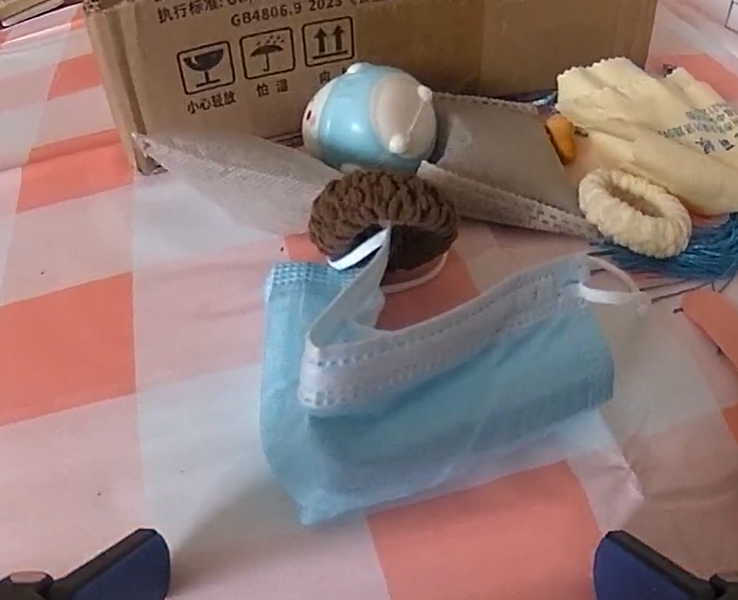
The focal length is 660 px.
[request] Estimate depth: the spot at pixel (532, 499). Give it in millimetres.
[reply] I'd say 153 millimetres.
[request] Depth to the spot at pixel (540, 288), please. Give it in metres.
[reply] About 0.152 metres.
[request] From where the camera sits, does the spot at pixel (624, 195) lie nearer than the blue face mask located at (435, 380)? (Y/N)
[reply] N
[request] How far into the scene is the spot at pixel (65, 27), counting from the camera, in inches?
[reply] Roughly 15.9 inches.
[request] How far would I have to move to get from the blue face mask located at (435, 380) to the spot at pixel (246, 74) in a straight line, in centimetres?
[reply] Looks like 15.7 centimetres.
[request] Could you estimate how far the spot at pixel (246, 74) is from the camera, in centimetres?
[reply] That's 23.8 centimetres.
